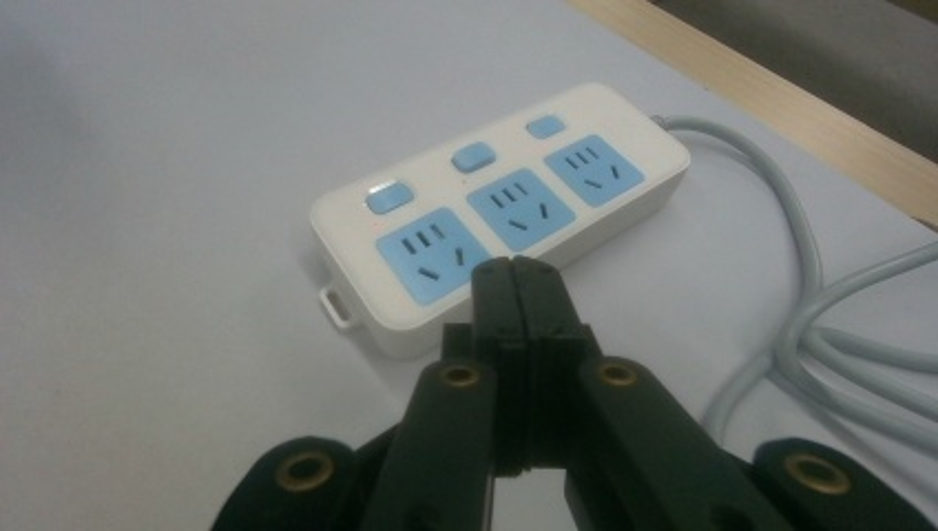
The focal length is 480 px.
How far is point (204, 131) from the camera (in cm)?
24.7
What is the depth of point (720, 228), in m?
0.241
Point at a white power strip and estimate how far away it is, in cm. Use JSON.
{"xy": [529, 189], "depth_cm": 20.4}
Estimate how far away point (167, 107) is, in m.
0.255
